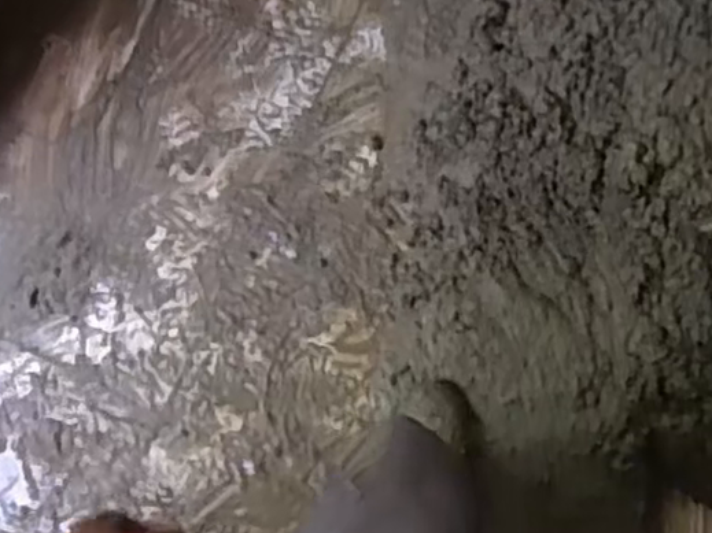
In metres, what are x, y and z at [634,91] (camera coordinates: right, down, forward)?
(0.370, -0.233, 1.274)

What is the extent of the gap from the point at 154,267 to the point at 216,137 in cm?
21.6

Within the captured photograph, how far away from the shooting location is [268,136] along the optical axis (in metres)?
1.453

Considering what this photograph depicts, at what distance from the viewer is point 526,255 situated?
4.349 feet

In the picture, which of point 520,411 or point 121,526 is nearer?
point 121,526

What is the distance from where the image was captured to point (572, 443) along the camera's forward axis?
1.279 metres

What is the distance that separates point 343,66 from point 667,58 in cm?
46.6

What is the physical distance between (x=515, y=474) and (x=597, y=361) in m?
0.192

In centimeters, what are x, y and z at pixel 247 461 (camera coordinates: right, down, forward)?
(-15.4, 27.9, 139.1)

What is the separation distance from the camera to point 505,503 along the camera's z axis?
1315mm

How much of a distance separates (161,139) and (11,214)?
0.250 metres

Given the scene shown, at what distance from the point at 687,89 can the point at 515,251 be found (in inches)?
12.15

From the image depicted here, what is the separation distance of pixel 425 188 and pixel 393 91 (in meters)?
0.158

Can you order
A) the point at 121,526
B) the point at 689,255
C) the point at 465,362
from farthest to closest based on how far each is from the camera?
the point at 465,362 > the point at 689,255 > the point at 121,526

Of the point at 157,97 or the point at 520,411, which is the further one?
the point at 157,97

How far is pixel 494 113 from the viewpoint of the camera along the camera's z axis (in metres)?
1.313

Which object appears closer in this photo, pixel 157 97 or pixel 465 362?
pixel 465 362

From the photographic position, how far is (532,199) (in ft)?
4.324

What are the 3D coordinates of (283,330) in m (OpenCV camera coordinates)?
(-0.104, 0.094, 1.411)

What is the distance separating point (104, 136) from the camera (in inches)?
58.60

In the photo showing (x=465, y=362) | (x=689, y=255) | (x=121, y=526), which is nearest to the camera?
(x=121, y=526)

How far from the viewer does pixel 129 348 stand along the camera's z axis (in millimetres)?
1445

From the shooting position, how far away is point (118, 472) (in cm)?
141.3
